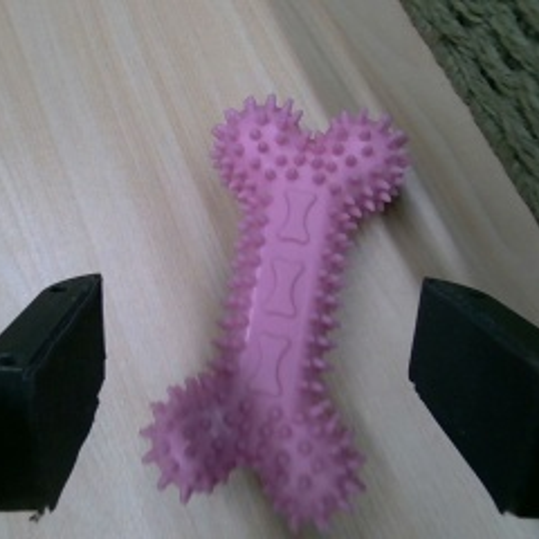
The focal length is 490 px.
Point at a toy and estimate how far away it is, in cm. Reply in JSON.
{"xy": [290, 304], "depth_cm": 13.0}
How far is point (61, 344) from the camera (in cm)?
7.6
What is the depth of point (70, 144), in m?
0.180
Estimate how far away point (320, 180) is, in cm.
13.7
